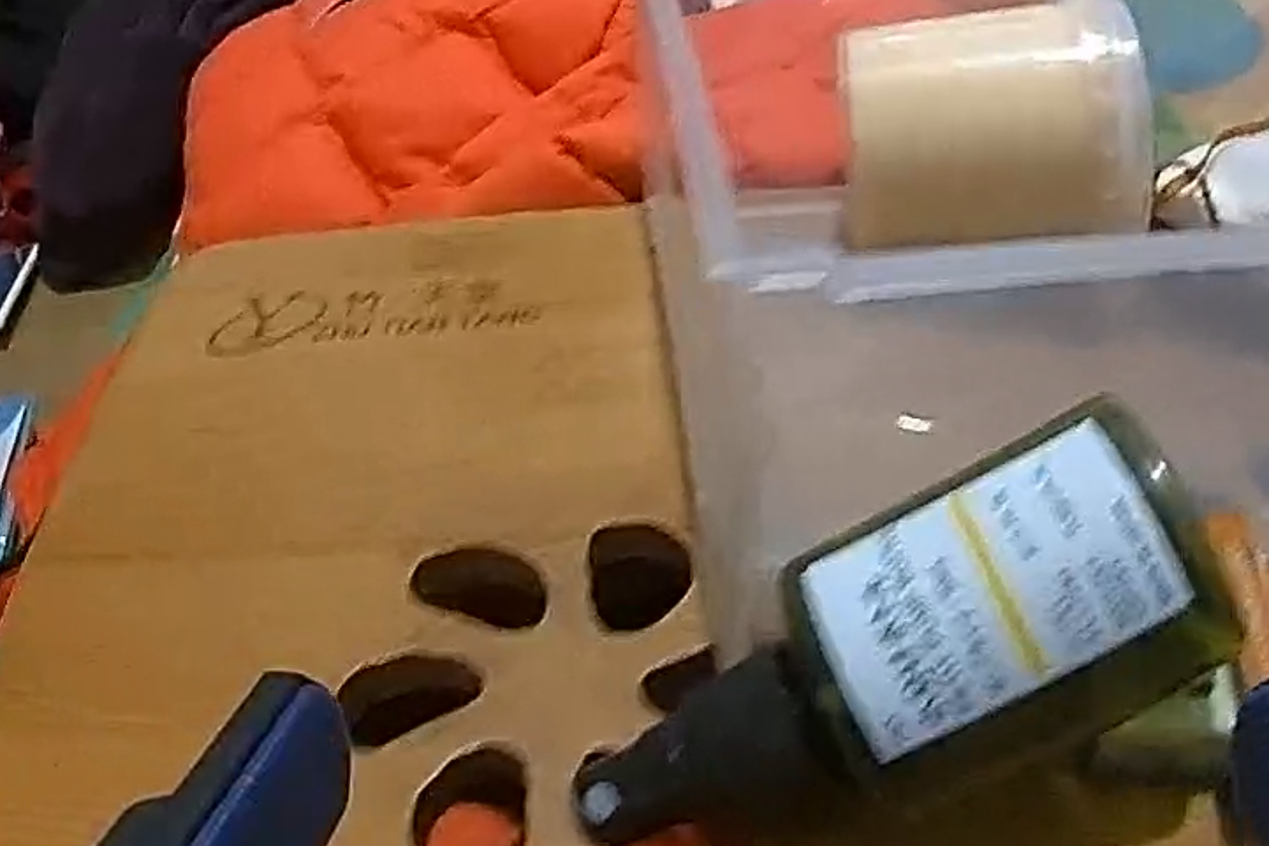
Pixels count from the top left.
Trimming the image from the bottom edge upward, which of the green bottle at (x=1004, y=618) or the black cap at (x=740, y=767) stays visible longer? The green bottle
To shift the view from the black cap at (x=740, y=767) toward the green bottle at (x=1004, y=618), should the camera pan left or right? Right
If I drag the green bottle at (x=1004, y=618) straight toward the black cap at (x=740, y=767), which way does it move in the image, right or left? Left
